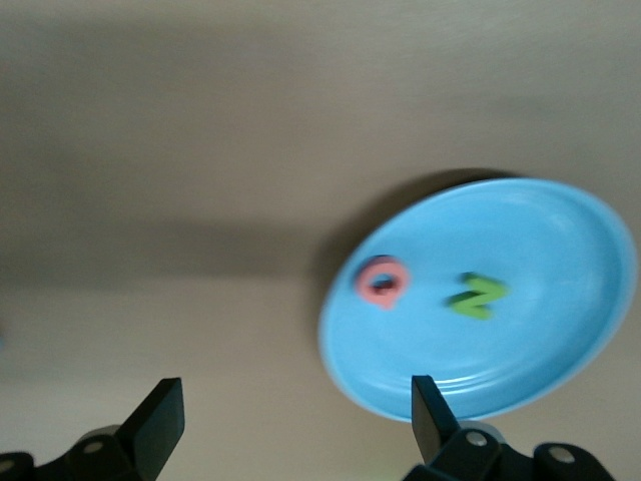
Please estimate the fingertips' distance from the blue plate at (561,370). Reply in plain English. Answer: The blue plate at (561,370) lies roughly 9 inches from the fingertips.
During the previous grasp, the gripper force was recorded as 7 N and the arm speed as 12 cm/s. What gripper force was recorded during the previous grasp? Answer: 7 N
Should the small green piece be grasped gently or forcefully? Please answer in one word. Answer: Gently
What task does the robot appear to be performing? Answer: The robot appears to be moving letter-shaped pieces onto or off a plate.
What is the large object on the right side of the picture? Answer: A blue plate
